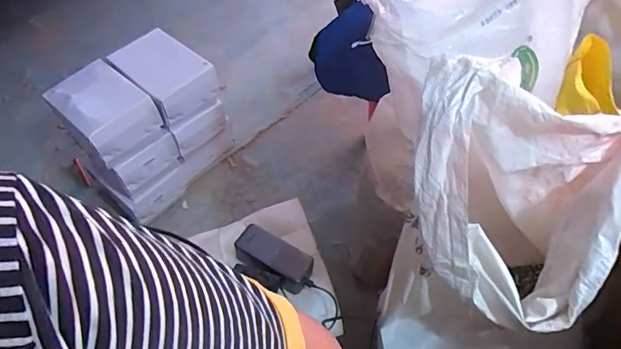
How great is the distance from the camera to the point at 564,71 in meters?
0.643

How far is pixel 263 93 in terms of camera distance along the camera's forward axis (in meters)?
1.205

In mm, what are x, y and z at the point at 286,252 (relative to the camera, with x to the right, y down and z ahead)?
(-40, 130, 715)

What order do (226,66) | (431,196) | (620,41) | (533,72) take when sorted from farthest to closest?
(226,66)
(620,41)
(533,72)
(431,196)

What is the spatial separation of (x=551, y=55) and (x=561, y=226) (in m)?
0.260

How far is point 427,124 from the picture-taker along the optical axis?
396 mm

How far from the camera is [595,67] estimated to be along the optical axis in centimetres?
63.4

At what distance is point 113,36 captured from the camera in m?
1.424

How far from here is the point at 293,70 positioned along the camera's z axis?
4.099ft

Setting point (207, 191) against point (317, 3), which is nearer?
point (207, 191)

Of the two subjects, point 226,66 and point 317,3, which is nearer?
point 226,66

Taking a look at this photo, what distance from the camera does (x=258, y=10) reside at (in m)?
1.435

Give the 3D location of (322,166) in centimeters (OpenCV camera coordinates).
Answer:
(2.9, -2.1, 105.5)

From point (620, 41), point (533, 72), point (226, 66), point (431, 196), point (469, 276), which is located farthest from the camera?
point (226, 66)

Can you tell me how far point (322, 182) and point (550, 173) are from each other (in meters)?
0.582

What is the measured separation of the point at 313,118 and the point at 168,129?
419mm

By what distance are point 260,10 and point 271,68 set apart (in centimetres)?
29.0

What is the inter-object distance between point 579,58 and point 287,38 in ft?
2.977

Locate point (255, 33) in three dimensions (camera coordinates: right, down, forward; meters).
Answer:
(-0.176, -0.452, 1.376)

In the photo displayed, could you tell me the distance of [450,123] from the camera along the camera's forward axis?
38.4 cm

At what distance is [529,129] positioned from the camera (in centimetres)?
45.9

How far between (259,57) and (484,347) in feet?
3.338
